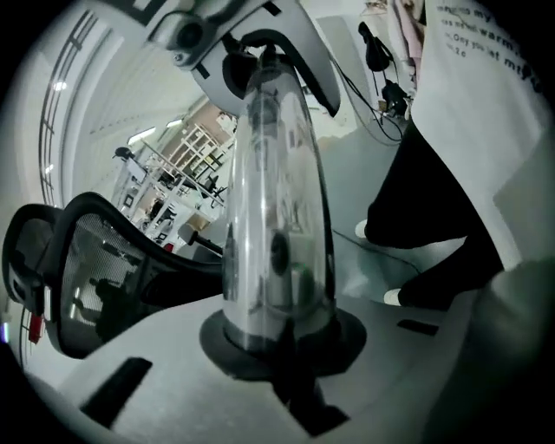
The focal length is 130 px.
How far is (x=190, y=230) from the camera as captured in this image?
582 millimetres

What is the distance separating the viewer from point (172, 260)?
0.345 m

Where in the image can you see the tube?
(277, 216)

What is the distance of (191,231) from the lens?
57.8cm

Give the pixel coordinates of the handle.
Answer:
[308,73]

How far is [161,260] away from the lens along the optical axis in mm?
314

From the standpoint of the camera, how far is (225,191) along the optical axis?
325.2 centimetres
